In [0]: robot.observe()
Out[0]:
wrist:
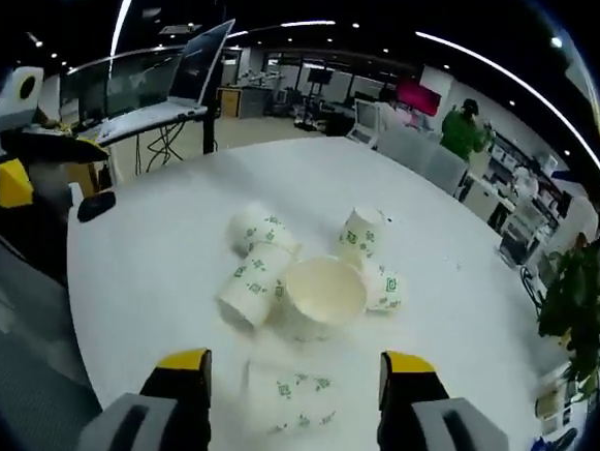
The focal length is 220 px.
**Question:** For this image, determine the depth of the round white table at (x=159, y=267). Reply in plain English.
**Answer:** The camera is 25 cm from the round white table at (x=159, y=267).

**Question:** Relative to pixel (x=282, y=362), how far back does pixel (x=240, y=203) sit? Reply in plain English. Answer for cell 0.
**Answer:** My estimate is 22 cm.

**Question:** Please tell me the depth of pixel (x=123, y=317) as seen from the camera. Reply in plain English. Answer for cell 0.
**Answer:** Close to 18 cm.

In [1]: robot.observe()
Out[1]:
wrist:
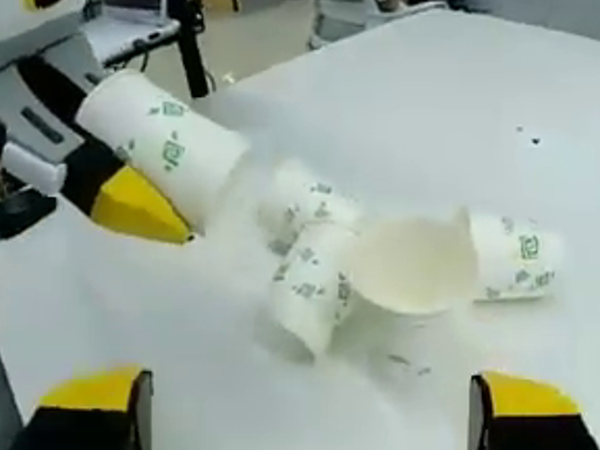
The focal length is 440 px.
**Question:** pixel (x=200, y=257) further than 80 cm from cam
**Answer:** No.

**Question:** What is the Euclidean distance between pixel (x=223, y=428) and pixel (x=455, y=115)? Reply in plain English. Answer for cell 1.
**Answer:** I'd say 49 cm.

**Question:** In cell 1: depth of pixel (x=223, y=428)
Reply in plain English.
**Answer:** It's roughly 27 cm from the lens.

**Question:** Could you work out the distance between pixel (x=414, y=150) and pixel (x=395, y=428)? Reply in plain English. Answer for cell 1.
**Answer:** Estimated: 35 cm.

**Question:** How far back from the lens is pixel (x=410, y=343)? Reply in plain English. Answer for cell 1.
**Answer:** About 31 cm from the camera.

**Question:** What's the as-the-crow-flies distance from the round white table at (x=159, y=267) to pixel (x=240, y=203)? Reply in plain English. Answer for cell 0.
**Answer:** Somewhere around 20 cm.

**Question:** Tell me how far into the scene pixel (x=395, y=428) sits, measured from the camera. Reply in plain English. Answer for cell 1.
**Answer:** Its depth is about 26 cm.

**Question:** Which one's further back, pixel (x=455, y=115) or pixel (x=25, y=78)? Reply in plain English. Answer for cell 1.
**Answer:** It would be pixel (x=455, y=115).

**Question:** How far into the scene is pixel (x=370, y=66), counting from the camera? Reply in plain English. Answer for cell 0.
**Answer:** Estimated at 387 cm.

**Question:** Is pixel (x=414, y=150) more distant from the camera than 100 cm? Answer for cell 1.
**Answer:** No.

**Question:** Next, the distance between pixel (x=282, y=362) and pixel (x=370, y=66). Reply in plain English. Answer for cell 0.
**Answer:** I'd say 559 cm.

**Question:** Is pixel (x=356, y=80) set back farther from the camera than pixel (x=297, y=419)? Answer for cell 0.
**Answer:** Yes.

